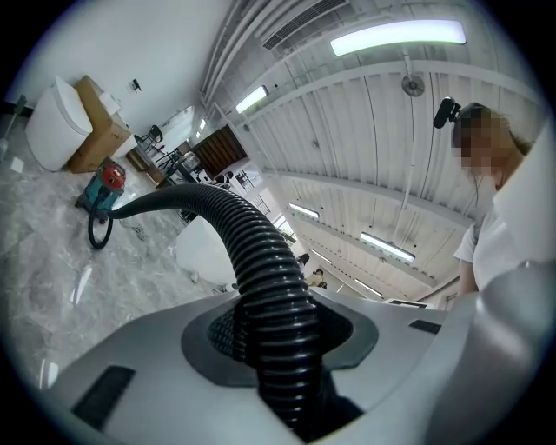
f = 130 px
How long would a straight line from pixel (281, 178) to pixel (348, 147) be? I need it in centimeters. around 220.3 cm
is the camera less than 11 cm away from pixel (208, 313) yep
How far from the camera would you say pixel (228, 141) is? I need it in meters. around 3.950 m
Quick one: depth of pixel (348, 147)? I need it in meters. around 1.745 m
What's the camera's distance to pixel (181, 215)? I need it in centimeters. around 280.6 cm
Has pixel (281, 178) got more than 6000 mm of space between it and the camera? nope
